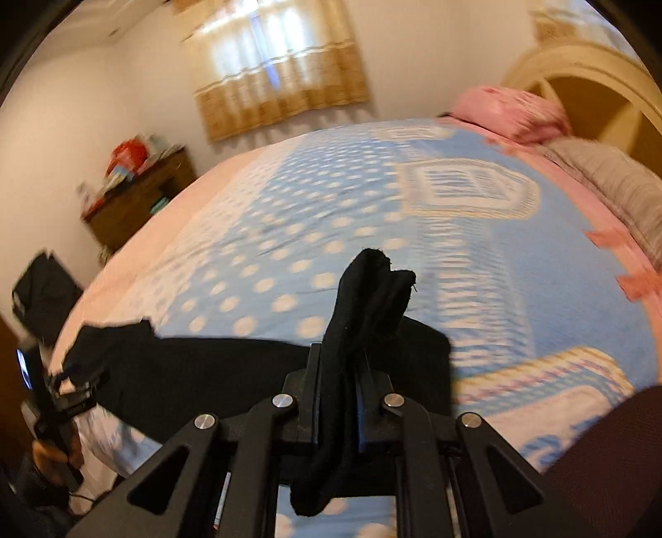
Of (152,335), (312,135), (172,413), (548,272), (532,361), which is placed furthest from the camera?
(312,135)

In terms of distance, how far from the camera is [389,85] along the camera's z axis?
5.263 feet

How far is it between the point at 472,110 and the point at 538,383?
1.171m

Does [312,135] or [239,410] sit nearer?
[239,410]

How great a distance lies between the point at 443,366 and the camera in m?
0.208

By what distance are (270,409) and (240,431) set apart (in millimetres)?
13

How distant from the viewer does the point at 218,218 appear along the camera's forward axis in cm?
60.2

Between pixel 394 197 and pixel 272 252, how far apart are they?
0.828 ft

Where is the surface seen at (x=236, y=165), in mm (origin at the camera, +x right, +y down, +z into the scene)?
(-485, -599, 1112)

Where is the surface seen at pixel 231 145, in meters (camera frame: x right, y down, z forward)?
(-1.001, -1.356, 2.075)

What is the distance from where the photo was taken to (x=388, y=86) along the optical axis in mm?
1612

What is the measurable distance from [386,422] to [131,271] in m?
0.724

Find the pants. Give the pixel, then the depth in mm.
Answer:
(368,298), 132 mm

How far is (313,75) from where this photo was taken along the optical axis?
1565mm

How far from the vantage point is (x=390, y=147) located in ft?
2.440

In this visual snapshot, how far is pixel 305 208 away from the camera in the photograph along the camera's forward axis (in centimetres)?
50.7

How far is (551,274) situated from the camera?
24.8 cm

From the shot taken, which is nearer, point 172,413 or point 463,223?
point 172,413
